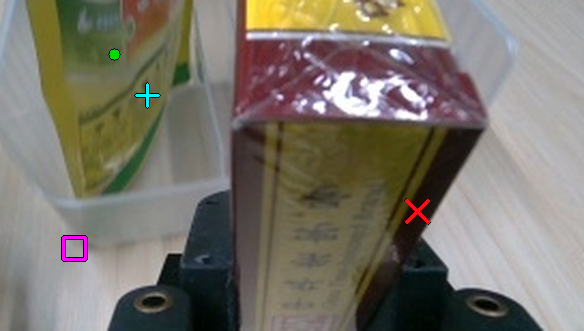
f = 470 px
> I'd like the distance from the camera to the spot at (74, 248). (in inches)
Roughly 9.5 inches.
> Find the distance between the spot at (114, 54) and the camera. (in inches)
Somewhere near 7.0 inches.
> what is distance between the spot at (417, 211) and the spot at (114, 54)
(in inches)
I'd say 6.1 inches.
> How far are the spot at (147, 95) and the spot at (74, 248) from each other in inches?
Close to 3.7 inches.
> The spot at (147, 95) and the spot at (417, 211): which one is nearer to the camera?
Closer: the spot at (417, 211)
